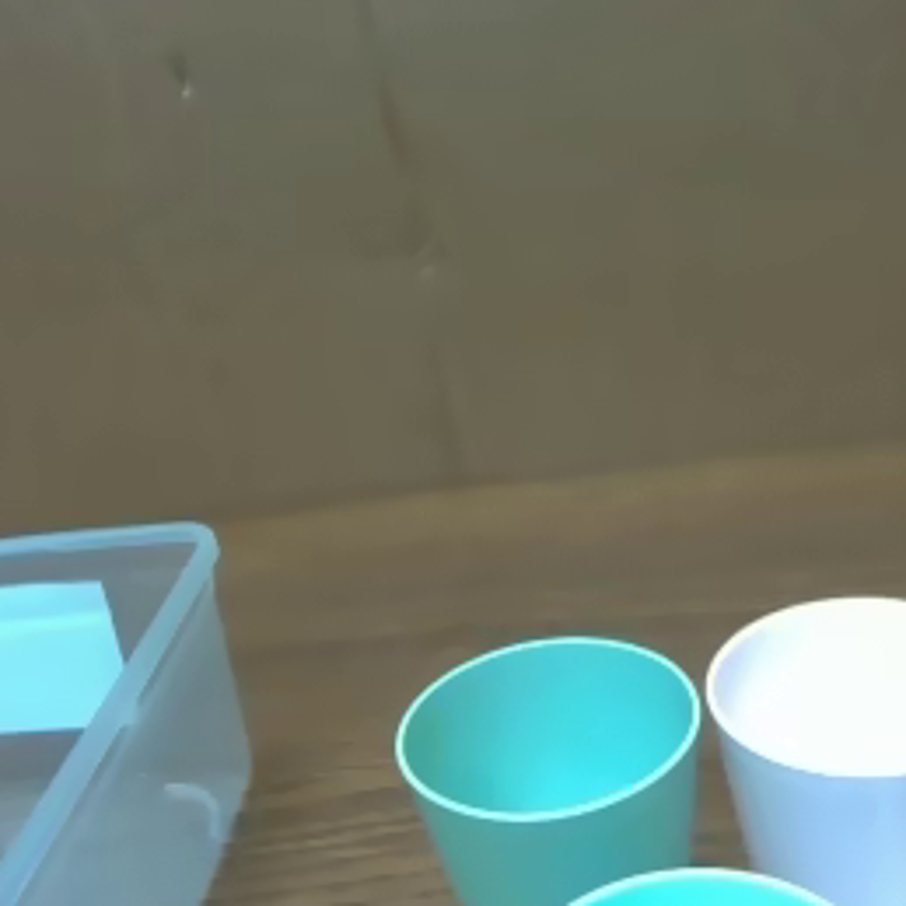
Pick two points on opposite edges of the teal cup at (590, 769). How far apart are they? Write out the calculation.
Actual size ~ 7.5 cm
Edges: (435, 838), (697, 722)
Apparent size = sqrt((697 - 435)**2 + (838 - 722)**2) = 287 px
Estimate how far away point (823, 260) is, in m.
0.567
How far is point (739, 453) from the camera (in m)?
0.615
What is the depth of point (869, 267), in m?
0.566
